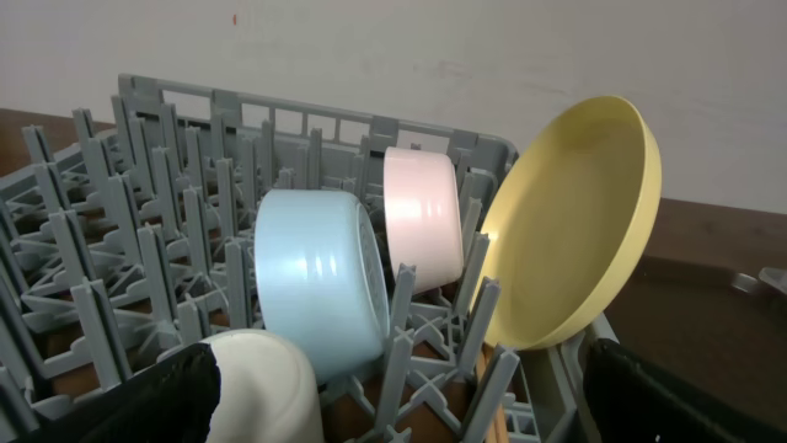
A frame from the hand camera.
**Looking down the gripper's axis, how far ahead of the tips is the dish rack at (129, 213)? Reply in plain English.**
About 8.0 in along the axis.

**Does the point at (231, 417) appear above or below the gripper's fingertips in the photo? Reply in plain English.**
The point at (231, 417) appears below the gripper's fingertips in the photo.

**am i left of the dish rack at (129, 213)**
no

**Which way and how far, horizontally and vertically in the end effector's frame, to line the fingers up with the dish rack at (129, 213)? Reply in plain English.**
Shift 8.0 in left and 2.2 in down.

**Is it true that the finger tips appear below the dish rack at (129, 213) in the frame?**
Yes.

